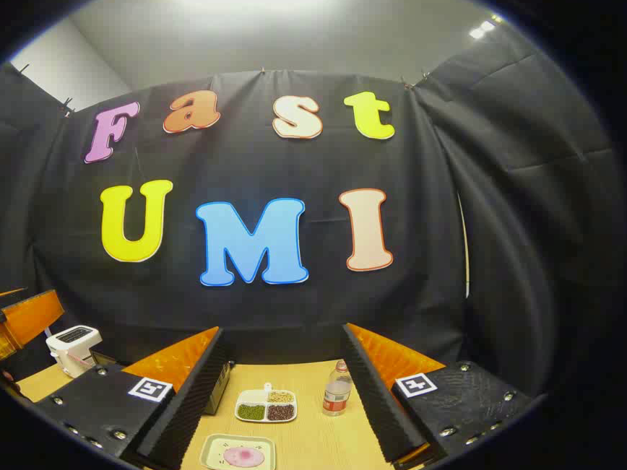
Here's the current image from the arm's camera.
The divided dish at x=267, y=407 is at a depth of 429 mm.
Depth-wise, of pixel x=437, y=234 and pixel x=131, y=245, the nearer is pixel x=131, y=245.
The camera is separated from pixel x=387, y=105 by 834 mm.
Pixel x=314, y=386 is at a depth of 552 mm.
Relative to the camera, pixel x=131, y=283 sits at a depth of 579 mm.
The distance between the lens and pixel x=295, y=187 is 707 mm.
